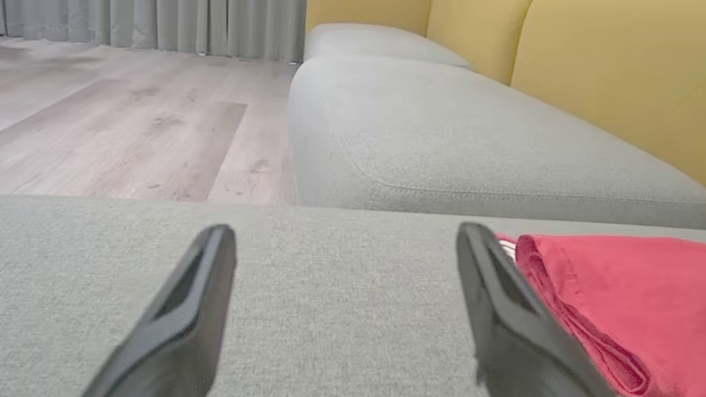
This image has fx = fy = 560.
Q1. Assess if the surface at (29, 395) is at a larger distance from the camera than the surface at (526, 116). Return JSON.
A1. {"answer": false}

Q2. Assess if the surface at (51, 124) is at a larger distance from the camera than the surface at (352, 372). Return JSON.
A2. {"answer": true}

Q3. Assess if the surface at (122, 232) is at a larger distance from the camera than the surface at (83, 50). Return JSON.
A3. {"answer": false}

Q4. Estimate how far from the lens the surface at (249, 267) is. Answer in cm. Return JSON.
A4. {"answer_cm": 35.5}

